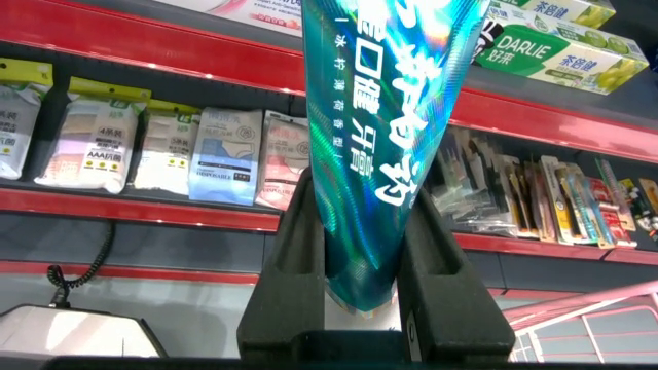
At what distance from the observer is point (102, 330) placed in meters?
0.81

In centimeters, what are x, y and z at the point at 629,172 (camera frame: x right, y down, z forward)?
(101.8, -6.2, 108.5)

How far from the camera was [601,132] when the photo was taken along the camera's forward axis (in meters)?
0.40

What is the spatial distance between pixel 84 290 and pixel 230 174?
0.65 meters

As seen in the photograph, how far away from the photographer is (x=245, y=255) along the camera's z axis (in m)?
1.03

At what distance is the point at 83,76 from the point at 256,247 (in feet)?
2.02

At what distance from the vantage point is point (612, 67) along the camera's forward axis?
1.219 ft

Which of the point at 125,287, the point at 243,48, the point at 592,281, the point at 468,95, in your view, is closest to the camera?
the point at 243,48

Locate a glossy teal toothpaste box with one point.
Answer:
(386, 122)

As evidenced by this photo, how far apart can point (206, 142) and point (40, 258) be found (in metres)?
0.64

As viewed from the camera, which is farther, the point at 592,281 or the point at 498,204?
the point at 592,281

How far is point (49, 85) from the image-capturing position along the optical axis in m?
0.64

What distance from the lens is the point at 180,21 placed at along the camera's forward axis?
0.908ft

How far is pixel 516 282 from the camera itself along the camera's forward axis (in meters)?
1.24

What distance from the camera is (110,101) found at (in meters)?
0.66

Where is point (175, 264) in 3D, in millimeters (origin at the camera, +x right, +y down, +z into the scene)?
(-421, 215, 970)

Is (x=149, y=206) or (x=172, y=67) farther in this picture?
(x=149, y=206)

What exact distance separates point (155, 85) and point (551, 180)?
39.84 inches
